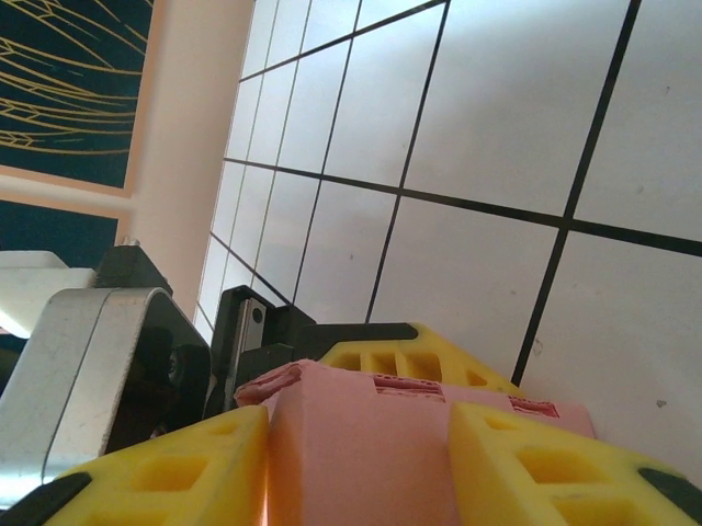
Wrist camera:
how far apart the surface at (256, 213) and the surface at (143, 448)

14.8 inches

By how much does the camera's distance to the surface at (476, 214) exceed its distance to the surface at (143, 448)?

4.4 inches

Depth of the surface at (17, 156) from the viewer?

20.8 inches

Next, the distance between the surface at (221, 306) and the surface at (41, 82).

21.2 inches

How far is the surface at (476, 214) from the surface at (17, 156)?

23.2 inches

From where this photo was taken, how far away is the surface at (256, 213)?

17.1 inches

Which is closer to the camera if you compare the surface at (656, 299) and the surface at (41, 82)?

the surface at (656, 299)

